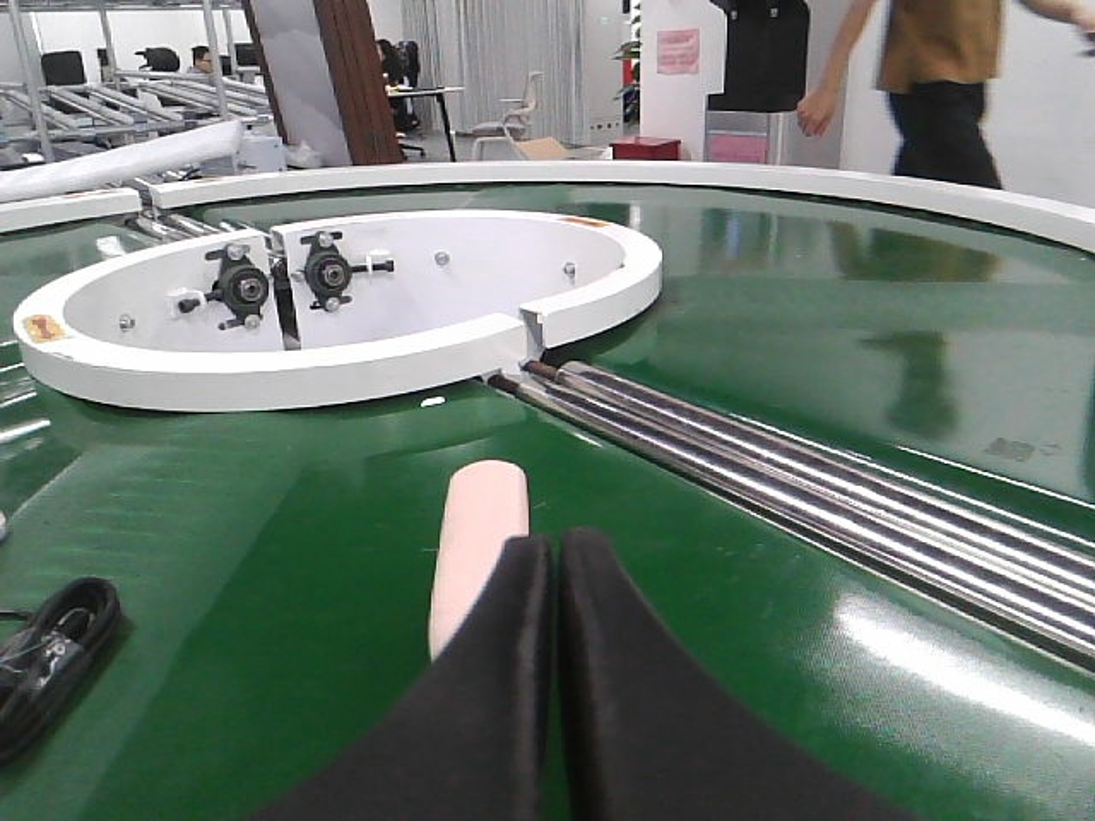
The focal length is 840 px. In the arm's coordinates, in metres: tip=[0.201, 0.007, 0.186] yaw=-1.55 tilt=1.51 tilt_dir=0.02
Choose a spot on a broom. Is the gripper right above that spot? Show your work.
Broom: at (476, 529)
Going straight down, the gripper lands at: (550, 595)
Offset right in the image ≈ -0.032 m
Offset up in the image ≈ 0.208 m
Image right, in the arm's axes = (cos(yaw), sin(yaw)) = (cos(-1.55), sin(-1.55)) = (0.021, -1.000)
Image up, in the arm's axes = (-sin(yaw), cos(yaw)) = (1.000, 0.021)
Move = offset right × image right + offset up × image up = -0.032 × (0.021, -1.000) + 0.208 × (1.000, 0.021) = (0.207, 0.036) m
New position = tip + move = (0.201, 0.007) + (0.207, 0.036) = (0.408, 0.043) m
Distance to move = √(0.207² + 0.036²) = 0.210 m
Lined up (within 0.02 m)? 0.210 ≥ 0.02, so no
